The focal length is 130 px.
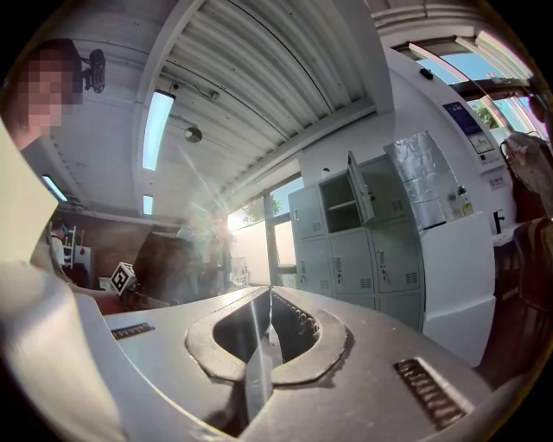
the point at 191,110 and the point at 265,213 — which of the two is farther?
the point at 265,213

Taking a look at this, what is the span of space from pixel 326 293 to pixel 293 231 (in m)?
0.576

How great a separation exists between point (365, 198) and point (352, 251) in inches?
14.84

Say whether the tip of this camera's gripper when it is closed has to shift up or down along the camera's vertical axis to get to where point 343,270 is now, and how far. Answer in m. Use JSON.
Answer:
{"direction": "down", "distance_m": 0.299}

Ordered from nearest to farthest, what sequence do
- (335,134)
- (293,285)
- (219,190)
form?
(335,134), (293,285), (219,190)

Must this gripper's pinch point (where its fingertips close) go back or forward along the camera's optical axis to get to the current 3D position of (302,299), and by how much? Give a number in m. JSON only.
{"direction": "back", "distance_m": 0.022}

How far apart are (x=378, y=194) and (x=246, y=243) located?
2484 mm

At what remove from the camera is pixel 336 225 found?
1.057 meters

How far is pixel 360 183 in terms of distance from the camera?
2.054 ft

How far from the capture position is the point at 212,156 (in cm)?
189.8

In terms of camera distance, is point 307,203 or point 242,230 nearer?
point 307,203

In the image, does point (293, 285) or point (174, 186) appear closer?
point (293, 285)

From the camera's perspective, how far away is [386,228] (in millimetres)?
686

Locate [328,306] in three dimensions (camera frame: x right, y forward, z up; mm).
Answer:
(33, 71, -54)

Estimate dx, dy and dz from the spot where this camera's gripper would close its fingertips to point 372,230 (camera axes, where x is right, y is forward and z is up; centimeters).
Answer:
(63.9, 63.6, -1.4)

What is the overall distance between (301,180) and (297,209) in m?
1.117

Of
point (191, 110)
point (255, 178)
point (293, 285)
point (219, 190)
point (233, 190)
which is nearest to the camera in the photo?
point (191, 110)

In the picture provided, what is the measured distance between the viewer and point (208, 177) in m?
2.374

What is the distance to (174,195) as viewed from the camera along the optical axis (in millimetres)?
2679

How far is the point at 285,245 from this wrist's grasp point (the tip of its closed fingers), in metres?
2.012

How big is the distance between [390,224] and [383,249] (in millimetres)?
164

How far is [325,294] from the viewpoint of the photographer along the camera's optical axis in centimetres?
87.8

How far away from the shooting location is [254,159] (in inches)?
83.58

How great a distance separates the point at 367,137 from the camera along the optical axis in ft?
3.842

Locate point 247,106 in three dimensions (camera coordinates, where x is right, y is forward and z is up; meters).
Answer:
(-0.333, 1.221, 1.330)

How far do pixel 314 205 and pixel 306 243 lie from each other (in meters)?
0.314

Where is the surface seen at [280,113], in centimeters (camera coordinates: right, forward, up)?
(5.3, 136.3, 133.8)
